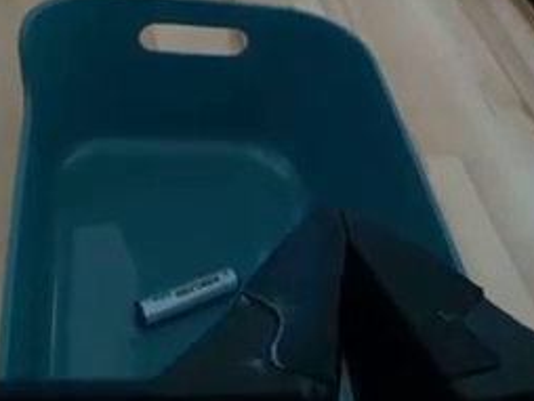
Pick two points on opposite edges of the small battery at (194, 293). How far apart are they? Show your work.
True size ≈ 4.3 cm
Opposite edges: (138, 316), (236, 277)
Apparent size = √((236 − 138)² + (316 − 277)²) = 105 px
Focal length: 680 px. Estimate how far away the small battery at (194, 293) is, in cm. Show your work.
Depth = focal length × true size ÷ apparent size = 680 × 4.3 ÷ 105 = 27.8 cm
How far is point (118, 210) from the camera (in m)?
0.297
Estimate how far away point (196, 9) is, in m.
0.292
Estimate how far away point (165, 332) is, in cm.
26.3
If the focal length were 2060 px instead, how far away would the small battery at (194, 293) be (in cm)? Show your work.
Depth = focal length × true size ÷ apparent size = 2060 × 4.3 ÷ 105 = 84.4 cm
